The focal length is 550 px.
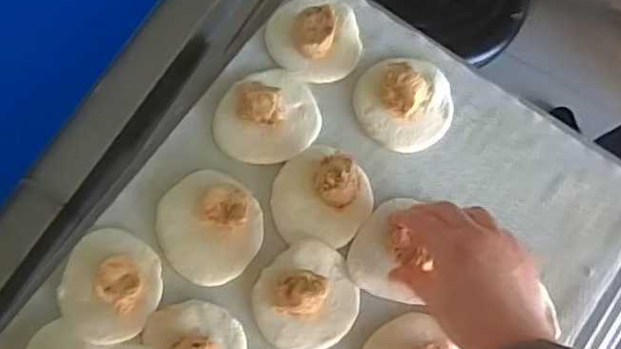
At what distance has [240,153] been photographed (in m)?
0.508

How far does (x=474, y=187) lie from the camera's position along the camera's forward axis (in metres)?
0.545

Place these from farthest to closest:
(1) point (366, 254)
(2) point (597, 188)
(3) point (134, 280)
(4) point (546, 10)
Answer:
1. (4) point (546, 10)
2. (2) point (597, 188)
3. (1) point (366, 254)
4. (3) point (134, 280)

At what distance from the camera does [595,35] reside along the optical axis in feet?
5.366

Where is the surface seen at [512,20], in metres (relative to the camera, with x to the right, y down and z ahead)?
(0.287, -0.223, 0.888)

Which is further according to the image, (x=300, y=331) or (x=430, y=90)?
(x=430, y=90)

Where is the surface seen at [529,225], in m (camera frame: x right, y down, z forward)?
(0.195, 0.048, 0.544)

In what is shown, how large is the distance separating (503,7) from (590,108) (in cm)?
89.9

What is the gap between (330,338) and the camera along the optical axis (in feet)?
1.572

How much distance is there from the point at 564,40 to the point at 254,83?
135.5 centimetres

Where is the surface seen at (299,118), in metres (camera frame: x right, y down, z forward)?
(-0.013, -0.051, 0.524)

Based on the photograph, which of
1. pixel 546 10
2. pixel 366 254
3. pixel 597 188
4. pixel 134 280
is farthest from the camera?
pixel 546 10

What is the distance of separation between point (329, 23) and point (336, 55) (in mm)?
32

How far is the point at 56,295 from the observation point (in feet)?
1.448

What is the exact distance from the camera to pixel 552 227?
0.546 metres

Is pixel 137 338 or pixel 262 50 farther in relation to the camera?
pixel 262 50

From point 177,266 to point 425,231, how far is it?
21.0cm

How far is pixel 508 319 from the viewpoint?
15.74 inches

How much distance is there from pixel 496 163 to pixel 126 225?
0.345m

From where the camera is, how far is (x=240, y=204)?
1.543 ft

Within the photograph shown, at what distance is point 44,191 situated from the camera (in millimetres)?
528

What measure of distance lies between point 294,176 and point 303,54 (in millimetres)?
114

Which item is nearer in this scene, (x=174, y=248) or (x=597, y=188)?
(x=174, y=248)
